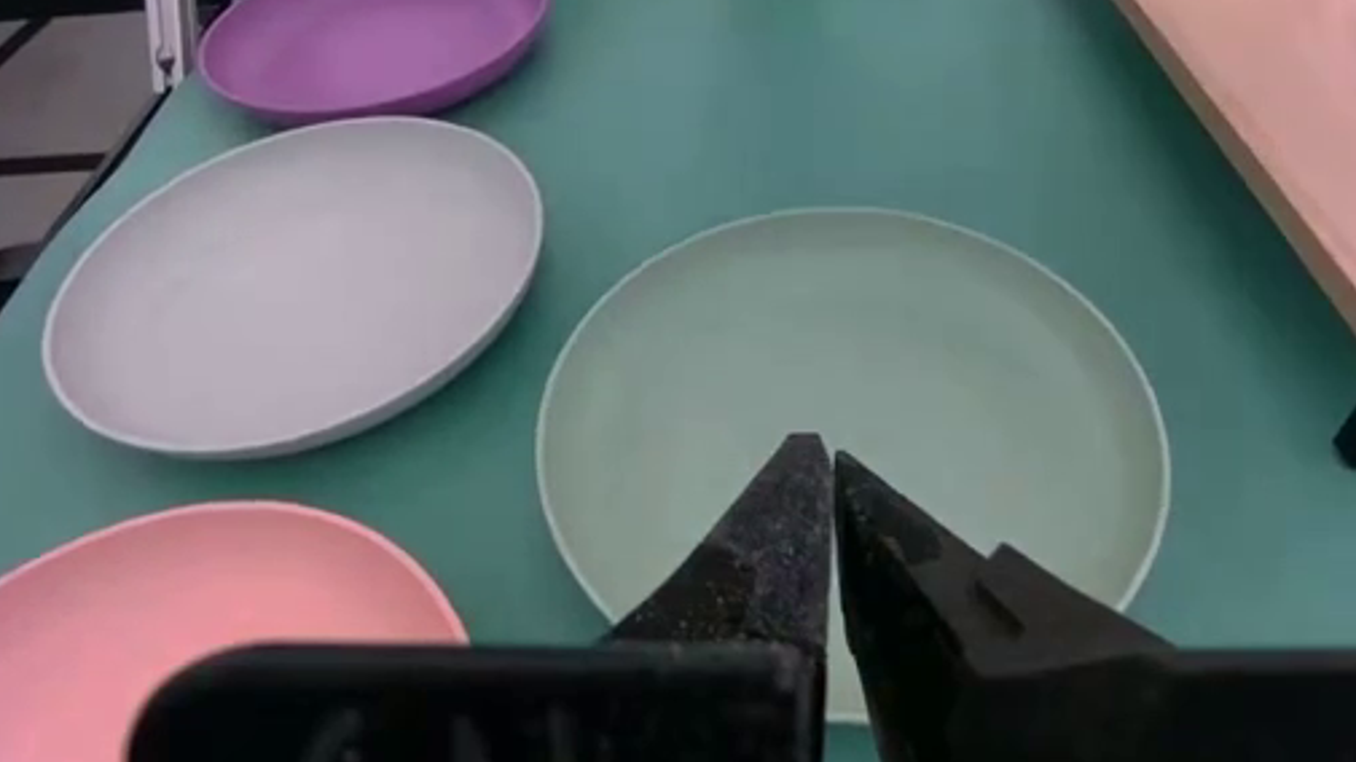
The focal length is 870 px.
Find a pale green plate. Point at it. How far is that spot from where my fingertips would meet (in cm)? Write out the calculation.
Where the fingertips would meet: at (817, 465), depth ≈ 10.9 cm
Pale green plate: at (849, 395), depth ≈ 31.1 cm
Ahead = object depth - fingertip depth = 31.1 - 10.9 = 20.2 cm
Right of the fingertips ≈ 3.1 cm
Down from the fingertips ≈ 1.0 cm
Total distance = √(ahead² + right² + down²) = √(20.2² + 3.1² + 1.0²) = 20.5 cm
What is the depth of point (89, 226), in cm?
40.2
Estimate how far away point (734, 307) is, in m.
0.330
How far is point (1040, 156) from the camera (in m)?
0.400
